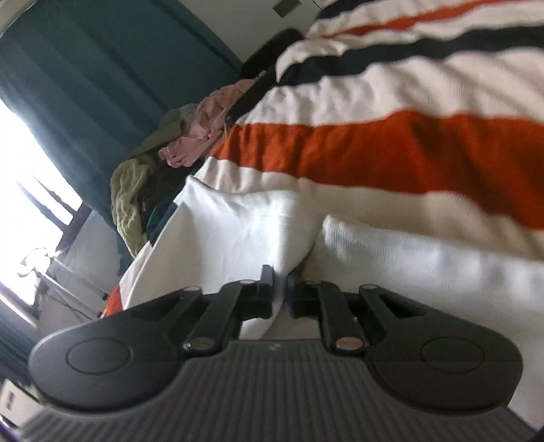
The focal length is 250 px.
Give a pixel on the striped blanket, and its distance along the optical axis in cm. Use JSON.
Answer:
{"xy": [390, 152], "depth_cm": 18.1}

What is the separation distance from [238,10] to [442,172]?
1.672 meters

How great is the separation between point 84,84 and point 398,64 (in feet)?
5.629

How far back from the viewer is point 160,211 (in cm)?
102.2

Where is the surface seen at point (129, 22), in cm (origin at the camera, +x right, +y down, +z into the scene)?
(-103.4, -132.1, 114.4)

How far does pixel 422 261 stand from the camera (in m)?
0.104

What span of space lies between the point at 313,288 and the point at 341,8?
0.783 meters

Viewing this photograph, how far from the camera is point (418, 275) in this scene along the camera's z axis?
0.345 feet

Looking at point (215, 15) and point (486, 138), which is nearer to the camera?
point (486, 138)

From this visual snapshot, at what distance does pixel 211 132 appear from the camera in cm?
105.1

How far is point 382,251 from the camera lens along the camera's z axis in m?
0.120

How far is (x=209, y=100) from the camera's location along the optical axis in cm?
116.1

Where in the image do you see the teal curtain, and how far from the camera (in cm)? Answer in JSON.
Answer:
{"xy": [102, 68], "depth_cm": 112.2}

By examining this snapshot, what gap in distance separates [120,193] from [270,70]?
95.0 cm

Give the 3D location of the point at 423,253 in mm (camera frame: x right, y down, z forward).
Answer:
(68, 19, 104)

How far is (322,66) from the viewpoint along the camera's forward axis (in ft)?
1.269

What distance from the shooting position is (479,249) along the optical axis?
0.084 metres

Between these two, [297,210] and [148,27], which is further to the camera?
[148,27]
